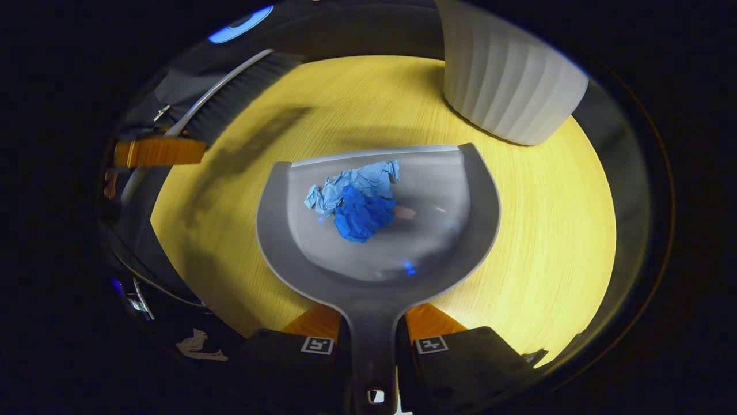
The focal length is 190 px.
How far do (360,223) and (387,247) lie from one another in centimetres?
3.4

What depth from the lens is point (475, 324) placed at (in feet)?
0.427

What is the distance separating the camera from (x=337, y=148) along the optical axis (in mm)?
222

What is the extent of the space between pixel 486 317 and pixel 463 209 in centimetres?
13.1

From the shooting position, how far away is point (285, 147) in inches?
9.65

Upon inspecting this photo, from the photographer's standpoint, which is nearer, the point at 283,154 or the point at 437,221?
the point at 437,221

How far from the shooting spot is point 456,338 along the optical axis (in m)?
0.061

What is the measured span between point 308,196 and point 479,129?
24.3 centimetres

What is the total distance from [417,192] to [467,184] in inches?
2.03

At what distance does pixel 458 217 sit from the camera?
0.157 metres

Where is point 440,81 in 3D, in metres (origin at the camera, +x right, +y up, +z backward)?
(0.133, 0.277, -0.243)

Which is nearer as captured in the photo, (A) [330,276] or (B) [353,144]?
(A) [330,276]

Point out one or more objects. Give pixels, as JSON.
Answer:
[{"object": "garbage bin", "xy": [507, 80]}, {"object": "dustpan", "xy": [460, 241]}]

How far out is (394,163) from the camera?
173 millimetres

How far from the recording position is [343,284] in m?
0.143

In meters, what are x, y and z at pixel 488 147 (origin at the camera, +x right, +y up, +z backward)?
(0.153, 0.094, -0.188)

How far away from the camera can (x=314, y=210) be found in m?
0.179
